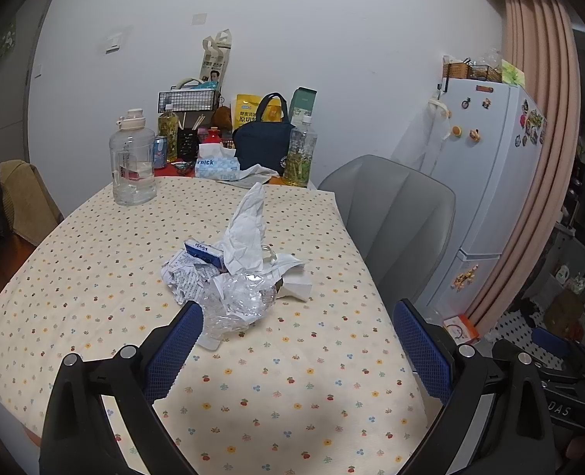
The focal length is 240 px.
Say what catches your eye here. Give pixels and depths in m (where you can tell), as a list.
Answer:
- crumpled leaflet (185, 278): 0.261 m
- table (103, 259): 0.308 m
- blue packet (202, 253): 0.281 m
- clear plastic bottle (239, 301)
- tall tissue (247, 228): 0.298 m
- big water jug (133, 162)

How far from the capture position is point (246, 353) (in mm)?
241

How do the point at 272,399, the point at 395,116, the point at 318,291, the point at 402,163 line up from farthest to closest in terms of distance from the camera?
the point at 402,163 → the point at 395,116 → the point at 318,291 → the point at 272,399

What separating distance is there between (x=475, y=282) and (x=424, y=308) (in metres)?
0.406

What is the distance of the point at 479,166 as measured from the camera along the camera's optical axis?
31.36 inches

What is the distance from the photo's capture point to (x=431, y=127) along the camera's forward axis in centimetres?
106.6

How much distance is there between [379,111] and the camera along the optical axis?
104.5 centimetres

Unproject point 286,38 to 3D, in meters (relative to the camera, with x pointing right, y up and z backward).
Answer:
(-0.033, 0.915, -0.811)

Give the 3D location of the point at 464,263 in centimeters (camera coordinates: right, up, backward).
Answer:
(82.1, -12.8, -92.4)

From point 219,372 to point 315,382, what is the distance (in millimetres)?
103

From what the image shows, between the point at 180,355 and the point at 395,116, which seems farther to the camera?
the point at 395,116

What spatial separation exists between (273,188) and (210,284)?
1.543ft

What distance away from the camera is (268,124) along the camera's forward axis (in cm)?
74.4

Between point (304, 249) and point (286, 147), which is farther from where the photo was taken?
point (286, 147)

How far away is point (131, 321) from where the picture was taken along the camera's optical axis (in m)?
0.234

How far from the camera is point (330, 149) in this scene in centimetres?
113.0

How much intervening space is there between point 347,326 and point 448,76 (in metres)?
1.402

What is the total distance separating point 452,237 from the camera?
98.9cm
